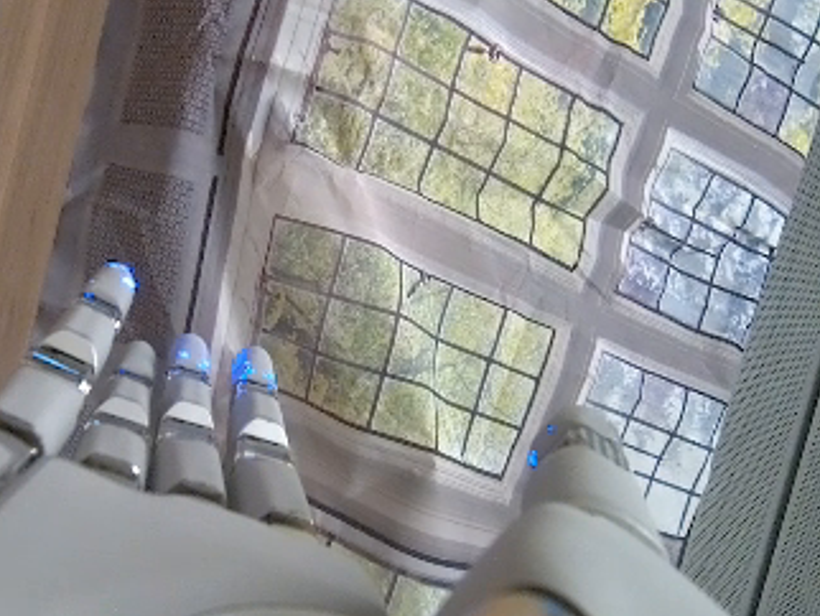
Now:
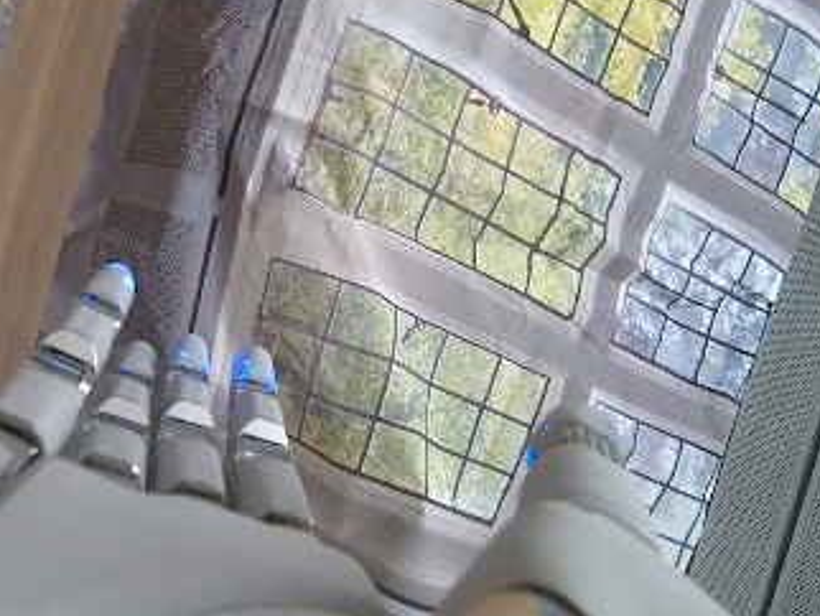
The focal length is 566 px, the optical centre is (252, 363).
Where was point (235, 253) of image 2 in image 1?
[237, 212]
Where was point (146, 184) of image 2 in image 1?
[143, 146]
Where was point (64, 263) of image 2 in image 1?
[63, 231]
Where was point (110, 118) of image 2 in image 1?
[104, 80]
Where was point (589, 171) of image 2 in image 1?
[590, 119]
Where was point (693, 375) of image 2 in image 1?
[697, 323]
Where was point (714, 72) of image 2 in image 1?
[713, 14]
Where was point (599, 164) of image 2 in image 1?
[600, 110]
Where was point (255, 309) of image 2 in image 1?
[259, 268]
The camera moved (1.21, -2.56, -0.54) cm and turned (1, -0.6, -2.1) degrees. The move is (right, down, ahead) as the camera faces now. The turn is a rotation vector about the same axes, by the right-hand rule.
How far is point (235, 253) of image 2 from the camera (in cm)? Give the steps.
Same point in image 1: (237, 212)
Lens distortion: small, but non-square pixels can throw off triangulation
Depth ≈ 56.2 cm
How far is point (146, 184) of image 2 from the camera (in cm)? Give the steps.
Same point in image 1: (143, 146)
Lens distortion: small, but non-square pixels can throw off triangulation
Depth ≈ 56.5 cm
